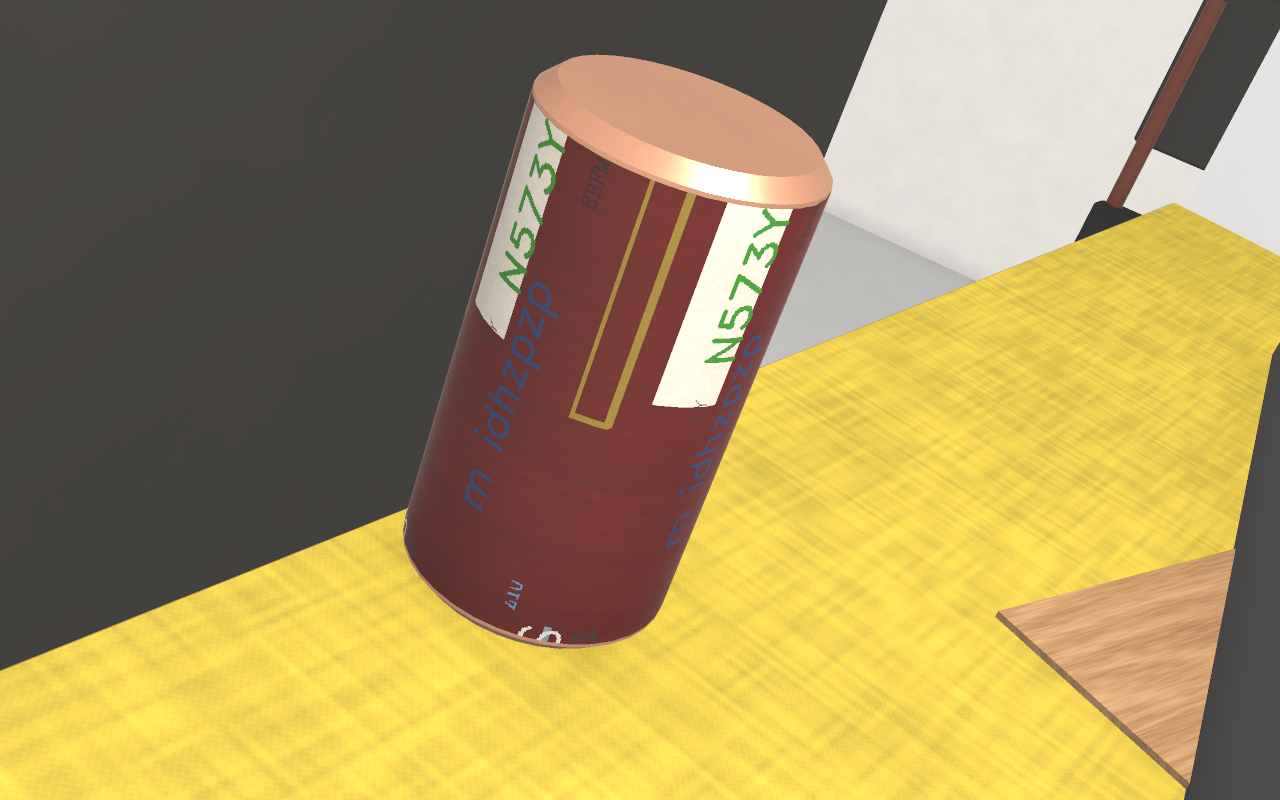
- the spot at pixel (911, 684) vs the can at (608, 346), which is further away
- The spot at pixel (911, 684)
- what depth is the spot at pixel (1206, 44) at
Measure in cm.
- 237.0 cm
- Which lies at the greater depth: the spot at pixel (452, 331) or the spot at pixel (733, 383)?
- The spot at pixel (452, 331)
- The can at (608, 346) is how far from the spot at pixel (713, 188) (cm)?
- 3.9 cm
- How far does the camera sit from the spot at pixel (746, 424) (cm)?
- 47.0 cm
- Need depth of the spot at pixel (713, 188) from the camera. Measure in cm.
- 28.7 cm
